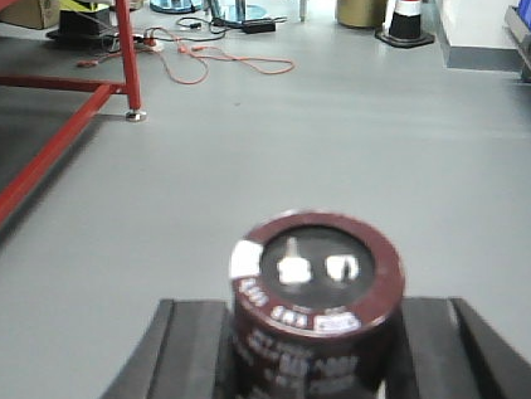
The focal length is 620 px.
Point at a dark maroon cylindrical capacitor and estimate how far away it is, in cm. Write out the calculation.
Location: (317, 276)
Endpoints: (234, 337), (391, 337)
Size in pixels = 391 − 234 = 157 px
Actual size ≈ 2.7 cm
Distance = focal length × actual size ÷ size in pixels = 620 × 2.7 ÷ 157 = 10.7 cm
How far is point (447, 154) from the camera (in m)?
2.28
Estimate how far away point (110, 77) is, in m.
2.69
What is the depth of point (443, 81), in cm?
285.0
